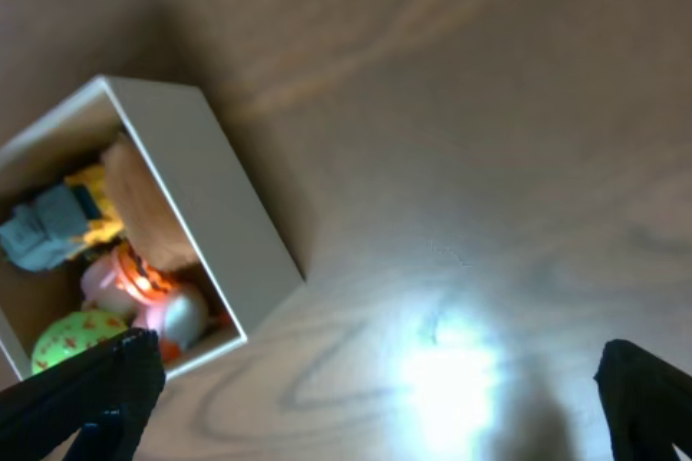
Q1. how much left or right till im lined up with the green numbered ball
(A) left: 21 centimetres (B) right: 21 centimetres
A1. A

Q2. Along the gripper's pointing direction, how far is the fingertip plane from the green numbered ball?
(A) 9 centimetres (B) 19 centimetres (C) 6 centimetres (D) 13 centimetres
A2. B

